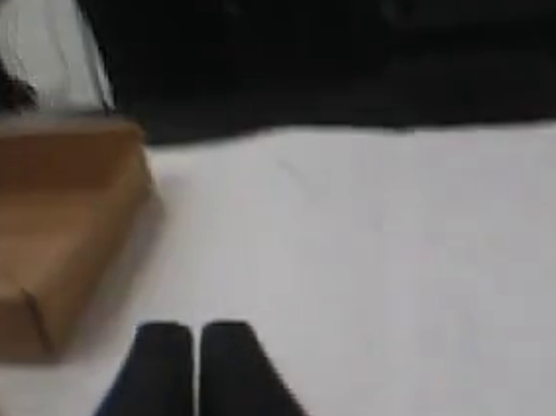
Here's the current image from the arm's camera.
- Tell me how far into the scene pixel (553, 93) sits, measured from the camera. Give it in m. Format: JSON
- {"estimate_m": 0.565}
- From this vantage point, how far off is pixel (173, 403)? Give it in m. Format: JSON
- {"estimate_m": 0.095}
- Please tell me the depth of pixel (256, 136) as seen from the camera. Give it in m. Format: JSON
- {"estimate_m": 0.581}
- Estimate how far pixel (553, 93) lies from pixel (236, 261) in the physical scene. Give it in m. Format: JSON
- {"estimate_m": 0.219}
